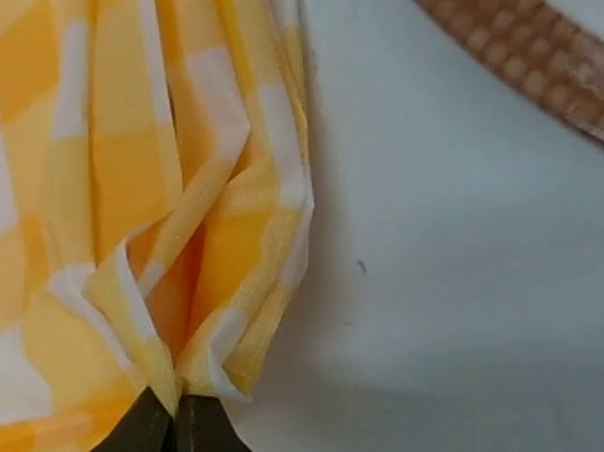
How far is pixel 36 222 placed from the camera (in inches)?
7.38

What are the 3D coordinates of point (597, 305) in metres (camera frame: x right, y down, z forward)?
(0.050, 0.014, 0.128)

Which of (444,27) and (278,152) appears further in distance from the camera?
(278,152)

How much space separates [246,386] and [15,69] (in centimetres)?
10.6

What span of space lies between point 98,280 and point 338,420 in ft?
0.20

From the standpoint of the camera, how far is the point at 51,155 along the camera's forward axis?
166 mm

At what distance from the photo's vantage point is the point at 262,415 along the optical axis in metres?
0.17

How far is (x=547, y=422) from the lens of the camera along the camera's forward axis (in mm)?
134

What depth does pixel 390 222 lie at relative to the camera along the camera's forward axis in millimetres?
146

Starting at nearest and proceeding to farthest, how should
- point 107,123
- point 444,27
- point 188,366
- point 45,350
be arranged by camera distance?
point 444,27, point 188,366, point 107,123, point 45,350

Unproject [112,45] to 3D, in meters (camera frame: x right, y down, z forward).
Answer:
(-0.041, -0.039, 0.154)

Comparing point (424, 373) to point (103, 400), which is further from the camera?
point (103, 400)

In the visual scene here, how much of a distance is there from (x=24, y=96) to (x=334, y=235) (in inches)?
3.63

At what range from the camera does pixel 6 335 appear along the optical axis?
0.639 feet

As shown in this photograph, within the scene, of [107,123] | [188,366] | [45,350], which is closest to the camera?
[188,366]

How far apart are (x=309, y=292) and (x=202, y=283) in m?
0.02

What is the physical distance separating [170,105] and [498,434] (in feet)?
0.30

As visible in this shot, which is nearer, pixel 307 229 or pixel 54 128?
pixel 307 229

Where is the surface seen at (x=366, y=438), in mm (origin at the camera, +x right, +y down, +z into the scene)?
(14, 46, 153)

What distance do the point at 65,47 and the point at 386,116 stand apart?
7.5 centimetres

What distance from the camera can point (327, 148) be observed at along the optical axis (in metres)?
0.15

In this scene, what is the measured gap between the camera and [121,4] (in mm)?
151

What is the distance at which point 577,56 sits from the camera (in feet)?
0.31
